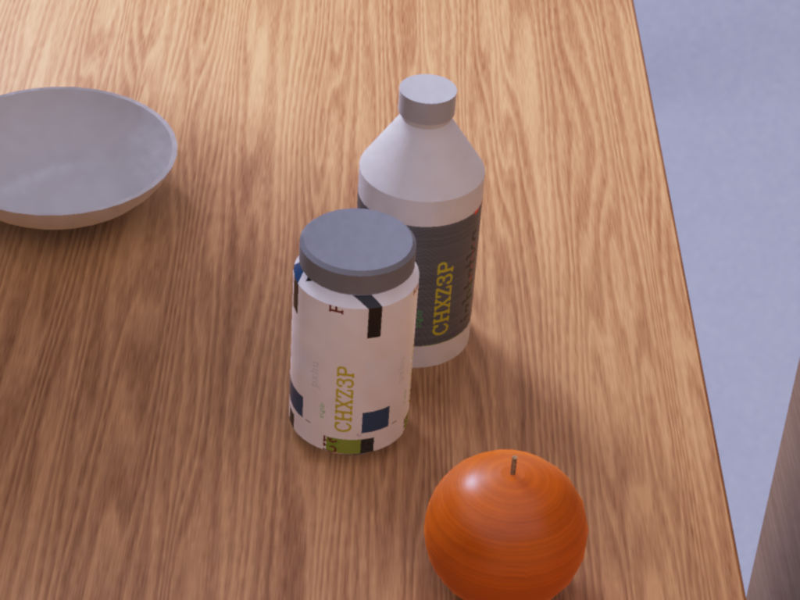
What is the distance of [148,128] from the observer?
4.097 ft

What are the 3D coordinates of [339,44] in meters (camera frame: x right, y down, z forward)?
(-0.042, -0.178, 1.398)

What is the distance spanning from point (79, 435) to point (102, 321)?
9.9 cm

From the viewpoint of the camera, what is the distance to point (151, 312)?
3.735 feet

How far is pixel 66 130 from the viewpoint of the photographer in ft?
4.149

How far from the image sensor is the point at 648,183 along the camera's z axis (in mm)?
1276

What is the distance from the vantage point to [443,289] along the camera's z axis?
1.084m

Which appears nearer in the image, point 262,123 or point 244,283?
point 244,283

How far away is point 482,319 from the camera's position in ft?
3.776

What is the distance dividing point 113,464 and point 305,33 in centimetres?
46.8

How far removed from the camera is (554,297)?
1.173 metres

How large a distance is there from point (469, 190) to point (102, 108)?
1.025 ft

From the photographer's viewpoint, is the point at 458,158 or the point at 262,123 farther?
the point at 262,123

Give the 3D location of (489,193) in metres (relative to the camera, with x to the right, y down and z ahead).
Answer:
(0.056, -0.067, 1.257)

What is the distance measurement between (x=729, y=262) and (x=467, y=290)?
163.3 cm

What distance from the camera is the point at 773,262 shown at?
268.7 cm

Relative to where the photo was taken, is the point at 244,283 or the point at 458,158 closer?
the point at 458,158
